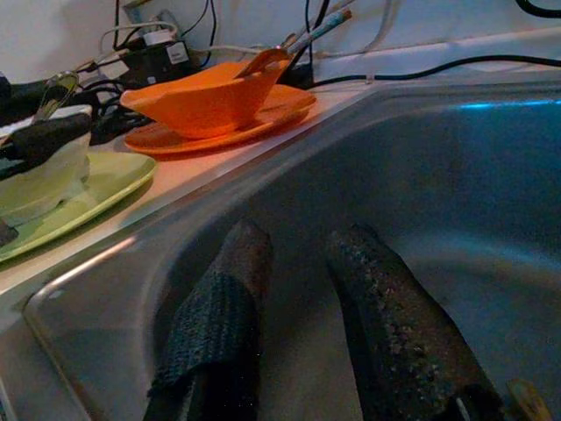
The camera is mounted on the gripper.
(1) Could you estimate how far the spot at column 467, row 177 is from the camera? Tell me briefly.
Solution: Maybe 320 mm.
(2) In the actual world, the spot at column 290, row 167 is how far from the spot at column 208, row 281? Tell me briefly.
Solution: I'd say 209 mm.
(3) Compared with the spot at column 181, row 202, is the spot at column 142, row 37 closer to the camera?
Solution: No
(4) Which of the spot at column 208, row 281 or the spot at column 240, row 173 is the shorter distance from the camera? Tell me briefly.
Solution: It's the spot at column 208, row 281.
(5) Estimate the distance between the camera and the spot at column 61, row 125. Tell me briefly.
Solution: Depth: 231 mm.
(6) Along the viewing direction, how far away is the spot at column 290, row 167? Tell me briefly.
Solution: About 275 mm.
